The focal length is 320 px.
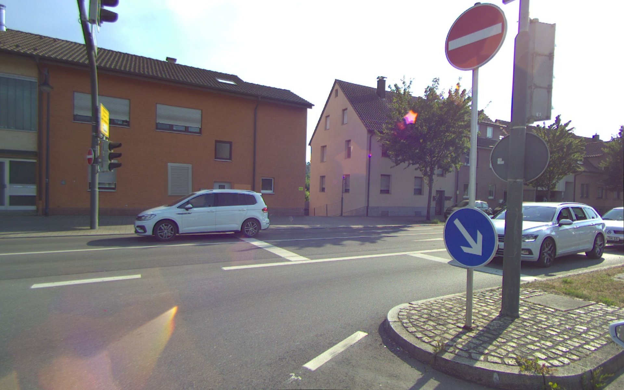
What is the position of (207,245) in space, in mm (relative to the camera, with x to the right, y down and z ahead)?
(-3101, 1339, 9267)

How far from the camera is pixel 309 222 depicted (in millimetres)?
17164

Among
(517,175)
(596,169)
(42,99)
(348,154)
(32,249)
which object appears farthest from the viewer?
(596,169)

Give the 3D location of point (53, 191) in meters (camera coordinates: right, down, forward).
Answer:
(-12.14, -0.28, 14.88)

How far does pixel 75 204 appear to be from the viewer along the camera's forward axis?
50.2ft

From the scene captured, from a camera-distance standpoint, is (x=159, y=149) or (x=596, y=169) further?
(x=596, y=169)

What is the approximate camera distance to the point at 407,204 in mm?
25099

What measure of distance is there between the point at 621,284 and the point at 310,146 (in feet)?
88.6

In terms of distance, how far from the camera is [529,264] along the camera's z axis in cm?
750

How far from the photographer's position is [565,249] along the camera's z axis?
26.2 ft

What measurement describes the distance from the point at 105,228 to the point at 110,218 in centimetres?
280

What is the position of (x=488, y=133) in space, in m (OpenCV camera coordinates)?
(16.60, -5.87, 30.55)

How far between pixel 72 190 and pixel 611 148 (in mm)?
47034

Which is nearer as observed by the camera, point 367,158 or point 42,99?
point 42,99

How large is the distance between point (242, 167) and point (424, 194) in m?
14.9

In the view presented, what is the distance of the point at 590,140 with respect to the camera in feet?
133

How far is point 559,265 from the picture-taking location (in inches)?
291

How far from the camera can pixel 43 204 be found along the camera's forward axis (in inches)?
574

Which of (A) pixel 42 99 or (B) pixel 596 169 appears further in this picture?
(B) pixel 596 169

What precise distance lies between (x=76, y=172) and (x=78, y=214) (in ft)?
6.32

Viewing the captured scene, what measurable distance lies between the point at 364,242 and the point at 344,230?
145 inches

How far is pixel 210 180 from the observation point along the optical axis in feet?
60.1

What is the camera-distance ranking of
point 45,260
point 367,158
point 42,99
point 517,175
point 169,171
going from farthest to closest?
point 367,158, point 169,171, point 42,99, point 45,260, point 517,175
